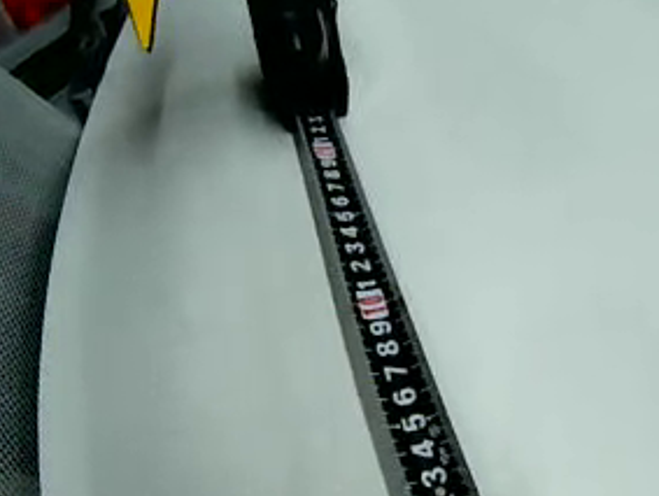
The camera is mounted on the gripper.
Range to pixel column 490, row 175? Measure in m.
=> 0.228m
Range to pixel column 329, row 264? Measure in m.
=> 0.214m
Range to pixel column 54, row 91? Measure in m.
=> 1.297m
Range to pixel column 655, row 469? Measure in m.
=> 0.131m
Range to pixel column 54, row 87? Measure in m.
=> 1.313m
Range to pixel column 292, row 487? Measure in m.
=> 0.161m
